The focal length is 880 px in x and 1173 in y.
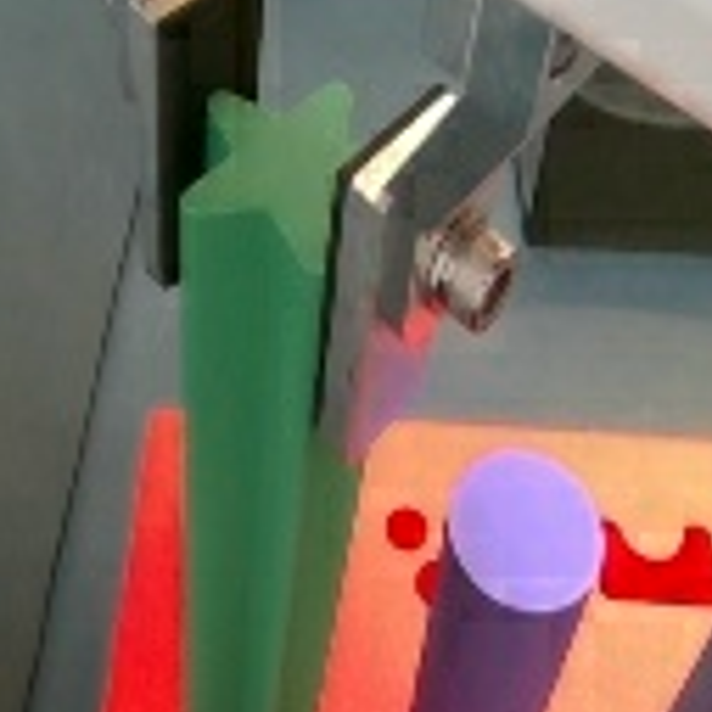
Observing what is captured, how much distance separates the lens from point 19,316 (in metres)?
0.374

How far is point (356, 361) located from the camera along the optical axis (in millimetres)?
125

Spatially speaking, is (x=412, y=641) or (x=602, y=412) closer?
(x=412, y=641)

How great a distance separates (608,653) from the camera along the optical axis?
0.294 m

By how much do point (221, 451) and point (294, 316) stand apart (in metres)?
0.031

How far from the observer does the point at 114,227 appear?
450 mm

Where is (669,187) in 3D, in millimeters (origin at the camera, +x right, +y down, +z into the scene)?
(150, -59, 464)

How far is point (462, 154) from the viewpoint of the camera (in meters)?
0.115

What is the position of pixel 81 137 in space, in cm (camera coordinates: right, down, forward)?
(-14.2, -8.5, 45.1)

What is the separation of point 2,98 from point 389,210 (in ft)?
1.162

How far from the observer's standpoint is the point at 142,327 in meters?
0.432

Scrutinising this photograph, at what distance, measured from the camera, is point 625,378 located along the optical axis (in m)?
0.435

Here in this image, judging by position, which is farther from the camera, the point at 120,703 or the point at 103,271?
the point at 103,271

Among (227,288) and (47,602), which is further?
(47,602)

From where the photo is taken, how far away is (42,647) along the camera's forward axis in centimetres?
32.9

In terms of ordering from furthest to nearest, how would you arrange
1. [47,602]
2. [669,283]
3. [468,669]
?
[669,283] → [47,602] → [468,669]

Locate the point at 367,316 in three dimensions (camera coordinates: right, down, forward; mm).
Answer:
(1, -4, 121)

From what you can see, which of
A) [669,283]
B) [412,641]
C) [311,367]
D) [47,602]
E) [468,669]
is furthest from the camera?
[669,283]

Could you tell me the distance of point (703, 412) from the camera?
0.426m

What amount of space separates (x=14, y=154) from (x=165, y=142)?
30.0cm

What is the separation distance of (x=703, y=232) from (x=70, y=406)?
0.321 meters

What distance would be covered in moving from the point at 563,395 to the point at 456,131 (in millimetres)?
324

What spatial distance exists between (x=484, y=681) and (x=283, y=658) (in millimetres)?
48
